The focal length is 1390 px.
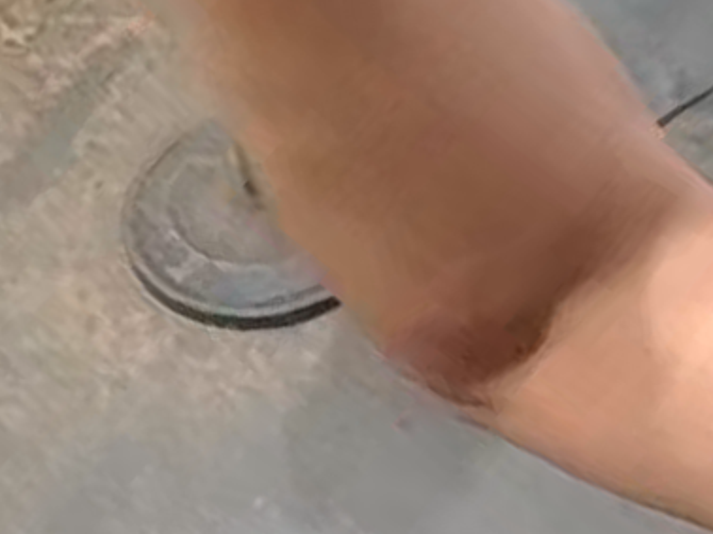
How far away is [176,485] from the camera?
1.869m

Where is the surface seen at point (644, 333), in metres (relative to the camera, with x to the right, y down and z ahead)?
(0.066, 0.015, 0.316)

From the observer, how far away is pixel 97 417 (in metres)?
1.924

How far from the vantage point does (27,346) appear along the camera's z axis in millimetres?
2024

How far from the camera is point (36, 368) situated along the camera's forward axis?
1997mm

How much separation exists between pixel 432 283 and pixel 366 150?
0.040 metres

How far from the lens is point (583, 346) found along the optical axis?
32.1 cm

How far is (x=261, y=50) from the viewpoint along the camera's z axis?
252mm

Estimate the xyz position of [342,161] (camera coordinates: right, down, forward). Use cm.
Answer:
(-0.3, -2.1, 27.5)

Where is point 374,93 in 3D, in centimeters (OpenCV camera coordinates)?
(0.3, -3.3, 26.5)

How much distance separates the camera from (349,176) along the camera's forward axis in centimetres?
27.9

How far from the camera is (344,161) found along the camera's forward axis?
0.276 m

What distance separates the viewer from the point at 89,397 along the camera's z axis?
6.383 ft
